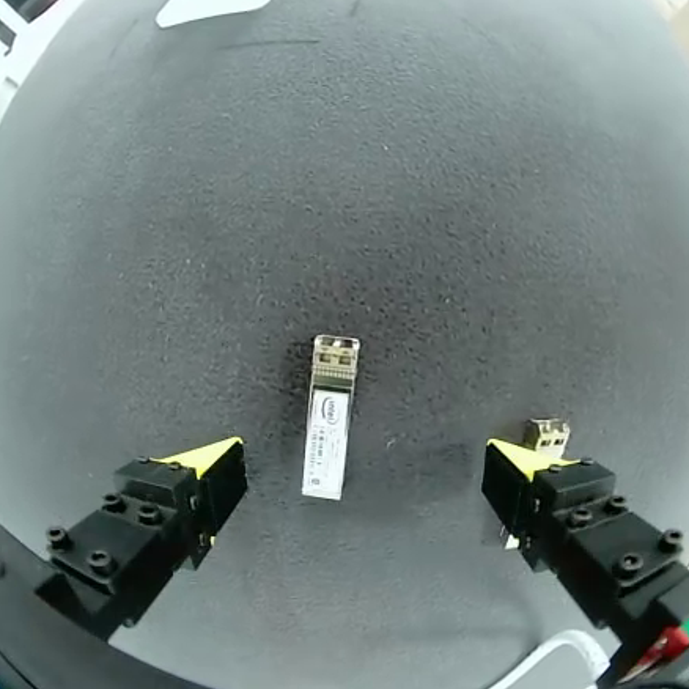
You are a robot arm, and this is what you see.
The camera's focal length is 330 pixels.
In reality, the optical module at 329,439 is 13 millimeters wide.
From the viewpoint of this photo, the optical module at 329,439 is 101 millimeters away.
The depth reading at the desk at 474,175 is 113 millimeters.
